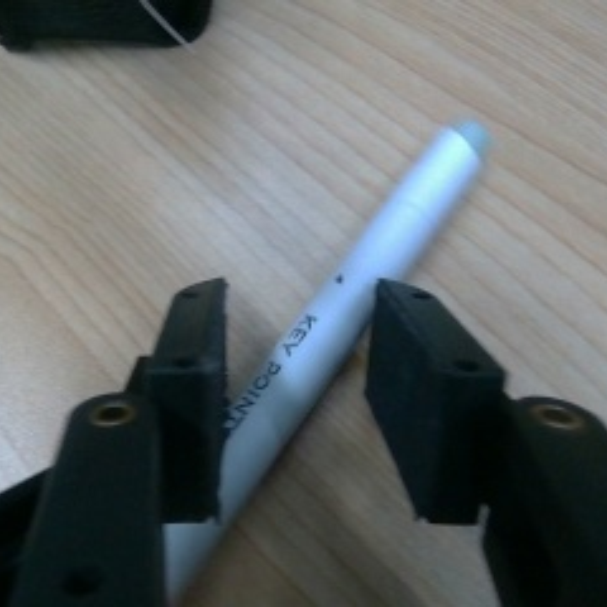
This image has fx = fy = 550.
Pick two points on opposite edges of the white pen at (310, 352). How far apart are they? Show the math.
Real span ~ 1.2 cm
Edges: (284, 333), (336, 370)
Apparent span = sqrt((336 - 284)**2 + (370 - 333)**2) = 64 px
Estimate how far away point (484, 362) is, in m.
0.070
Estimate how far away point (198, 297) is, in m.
0.089
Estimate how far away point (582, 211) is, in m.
0.126
